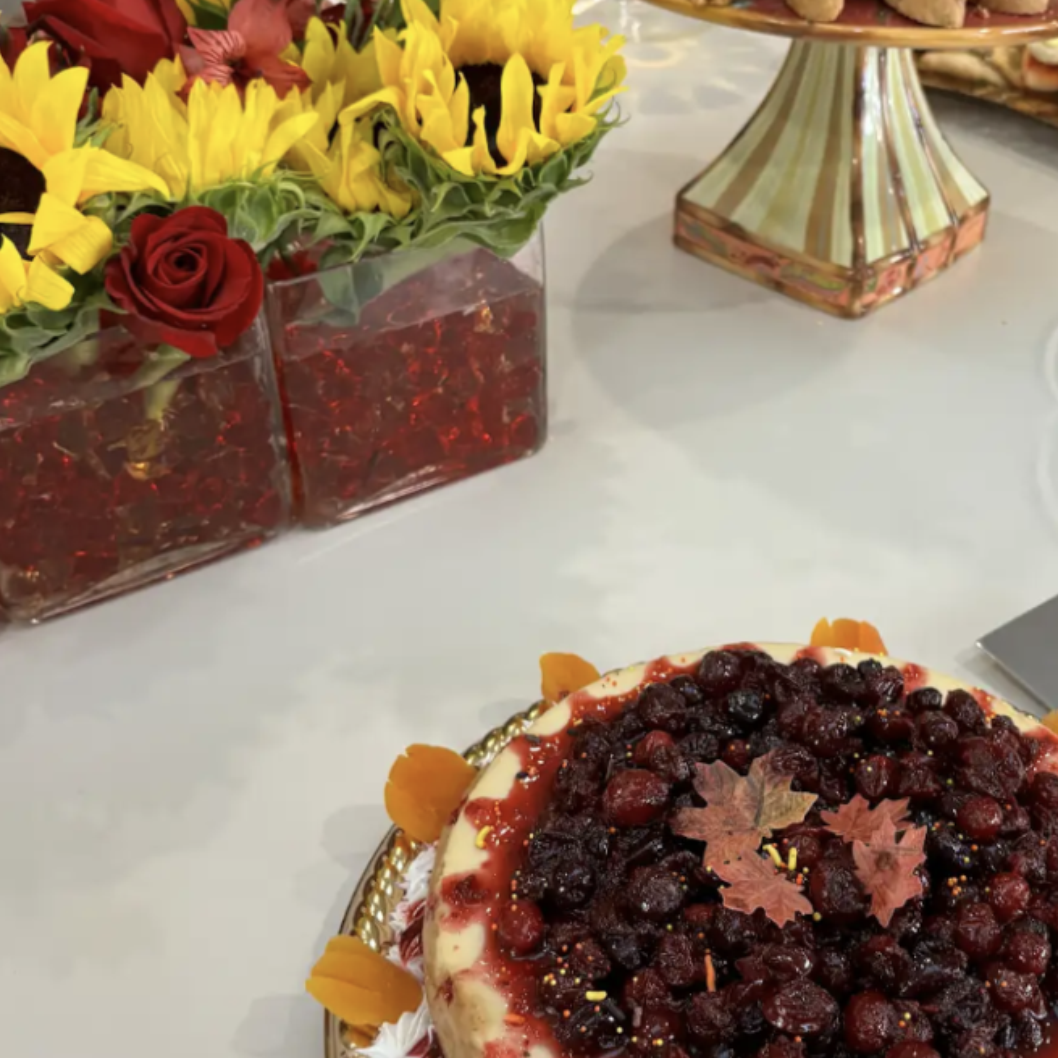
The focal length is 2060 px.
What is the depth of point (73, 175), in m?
0.78
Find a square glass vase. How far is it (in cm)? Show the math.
Pixel: (404, 372)
Endpoints: (288, 438), (540, 294)
Size in pixels = sqrt((540 - 288)^2 + (438 - 294)^2) = 290 px
Real size ≈ 13.2 cm
Distance from the camera = focal length * real size / size in pixels = 2060 * 13.2 / 290 = 93.8 cm
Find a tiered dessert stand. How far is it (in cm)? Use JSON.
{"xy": [853, 75], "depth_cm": 110.2}
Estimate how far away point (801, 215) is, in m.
1.13
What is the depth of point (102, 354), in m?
0.83
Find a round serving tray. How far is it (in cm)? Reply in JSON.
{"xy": [855, 8], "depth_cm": 99.3}
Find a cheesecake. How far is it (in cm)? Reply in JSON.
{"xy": [814, 976], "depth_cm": 68.2}
